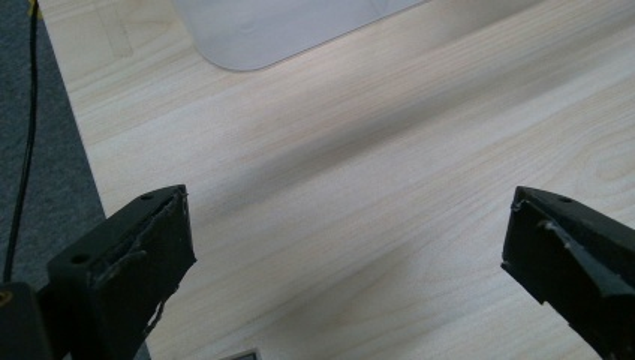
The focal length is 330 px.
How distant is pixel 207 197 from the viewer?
14.6 cm

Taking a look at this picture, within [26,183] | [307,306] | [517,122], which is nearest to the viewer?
[307,306]

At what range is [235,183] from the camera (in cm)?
14.7

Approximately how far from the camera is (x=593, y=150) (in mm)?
151

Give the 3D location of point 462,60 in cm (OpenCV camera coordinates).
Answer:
(7.3, -6.0, 16.3)

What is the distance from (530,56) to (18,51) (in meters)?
1.215

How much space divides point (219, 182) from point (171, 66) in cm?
6.6

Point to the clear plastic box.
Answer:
(277, 29)

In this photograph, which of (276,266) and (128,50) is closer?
(276,266)

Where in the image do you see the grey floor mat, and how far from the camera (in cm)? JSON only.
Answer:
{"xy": [38, 150], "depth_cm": 81.1}

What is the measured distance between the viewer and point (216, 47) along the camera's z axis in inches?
6.51

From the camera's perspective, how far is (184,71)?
162mm

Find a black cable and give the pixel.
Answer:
(32, 128)

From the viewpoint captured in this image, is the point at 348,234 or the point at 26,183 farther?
the point at 26,183

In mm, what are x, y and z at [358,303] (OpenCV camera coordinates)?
(17, 51, 134)

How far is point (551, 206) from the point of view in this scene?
0.072 m

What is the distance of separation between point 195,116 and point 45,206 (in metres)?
0.861

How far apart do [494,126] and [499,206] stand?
0.038m

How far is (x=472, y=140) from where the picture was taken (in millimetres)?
152

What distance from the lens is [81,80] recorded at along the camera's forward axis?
0.528 ft
